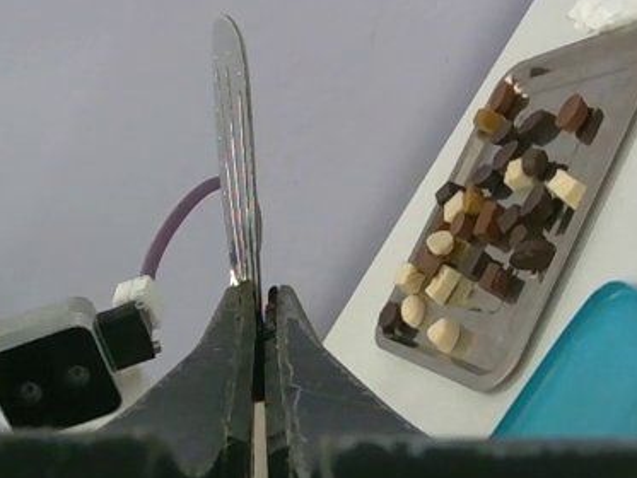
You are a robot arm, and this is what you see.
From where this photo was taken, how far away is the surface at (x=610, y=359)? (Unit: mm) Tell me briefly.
Roughly 489 mm from the viewpoint.
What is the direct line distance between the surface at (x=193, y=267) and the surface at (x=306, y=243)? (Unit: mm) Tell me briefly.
Straight line: 147 mm.
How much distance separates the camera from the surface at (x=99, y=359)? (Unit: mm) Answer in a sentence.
The camera is 268 mm from the surface at (x=99, y=359).
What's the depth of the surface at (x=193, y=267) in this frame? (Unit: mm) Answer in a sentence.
I'd estimate 927 mm.
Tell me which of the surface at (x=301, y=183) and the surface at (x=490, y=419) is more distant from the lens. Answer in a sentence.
That would be the surface at (x=301, y=183).
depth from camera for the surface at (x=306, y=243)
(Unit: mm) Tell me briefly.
Maybe 951 mm.
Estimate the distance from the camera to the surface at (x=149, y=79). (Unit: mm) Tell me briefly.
Estimated at 862 mm.
